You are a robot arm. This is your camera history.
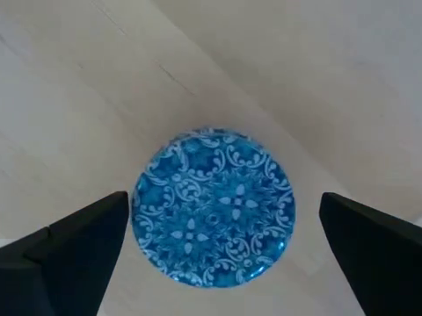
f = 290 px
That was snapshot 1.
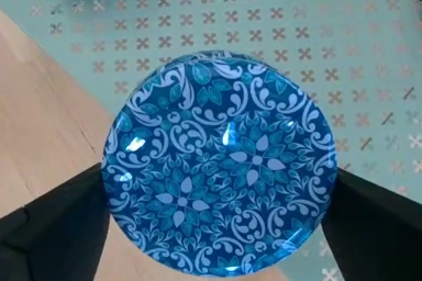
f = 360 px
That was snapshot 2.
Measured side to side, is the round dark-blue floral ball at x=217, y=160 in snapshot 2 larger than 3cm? Yes
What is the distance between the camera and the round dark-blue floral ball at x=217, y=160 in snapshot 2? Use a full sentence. The round dark-blue floral ball at x=217, y=160 in snapshot 2 has a depth from the camera of 9.0cm.
